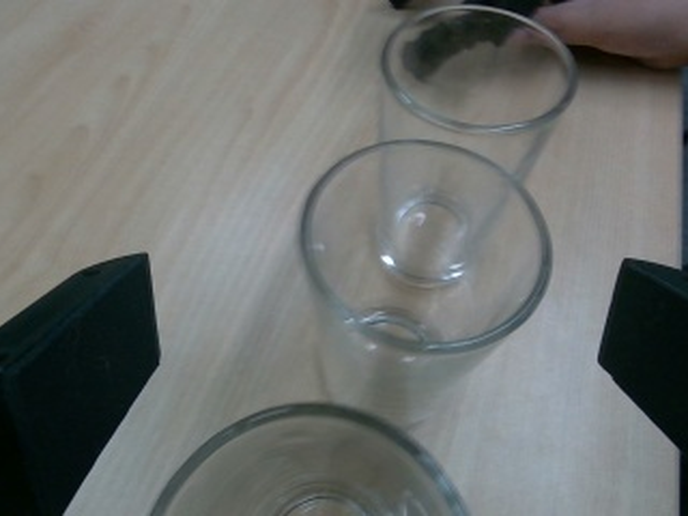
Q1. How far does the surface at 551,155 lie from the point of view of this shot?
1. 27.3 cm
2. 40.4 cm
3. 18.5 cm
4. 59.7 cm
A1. 1.

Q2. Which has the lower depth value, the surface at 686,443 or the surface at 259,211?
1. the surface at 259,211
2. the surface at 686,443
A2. 2.

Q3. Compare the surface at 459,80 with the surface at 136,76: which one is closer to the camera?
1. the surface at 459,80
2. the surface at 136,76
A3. 1.

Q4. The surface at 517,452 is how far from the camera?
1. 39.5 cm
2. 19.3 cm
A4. 2.

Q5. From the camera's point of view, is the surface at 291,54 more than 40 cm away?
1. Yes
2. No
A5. 2.

